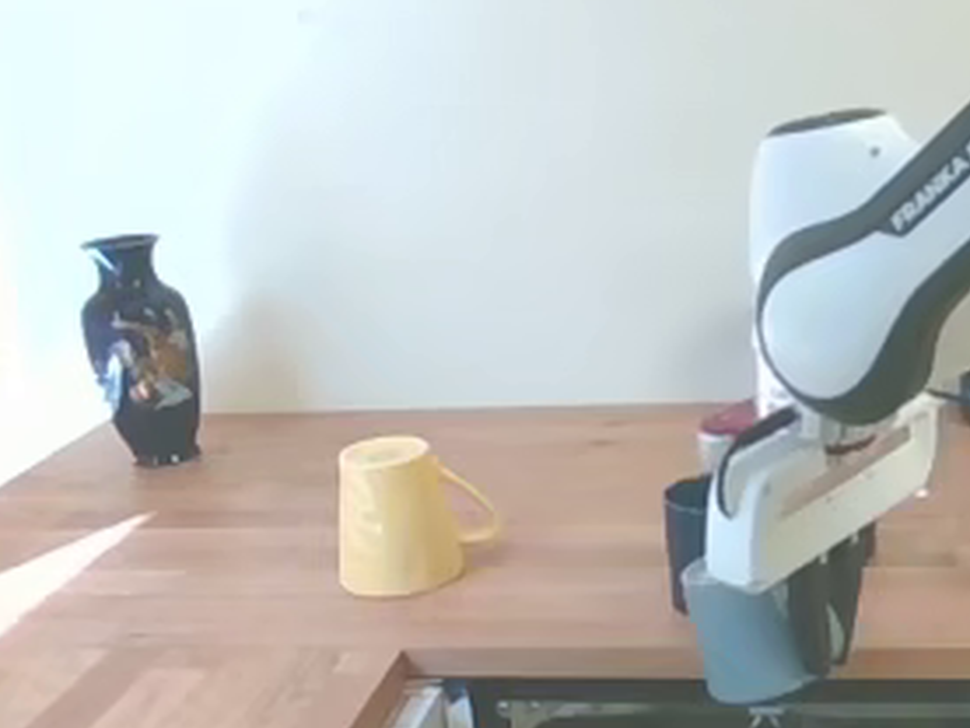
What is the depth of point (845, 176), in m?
0.752
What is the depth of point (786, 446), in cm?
81.6
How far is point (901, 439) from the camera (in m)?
0.899
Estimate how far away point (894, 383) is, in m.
0.670
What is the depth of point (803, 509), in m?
0.833
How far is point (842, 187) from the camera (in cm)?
75.5
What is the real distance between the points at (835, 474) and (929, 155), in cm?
26.7
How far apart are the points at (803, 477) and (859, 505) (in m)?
0.066
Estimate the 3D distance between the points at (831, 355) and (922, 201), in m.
0.085
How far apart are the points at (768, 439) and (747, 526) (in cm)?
5.3
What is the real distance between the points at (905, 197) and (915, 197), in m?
0.005
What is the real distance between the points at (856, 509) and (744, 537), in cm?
10.4
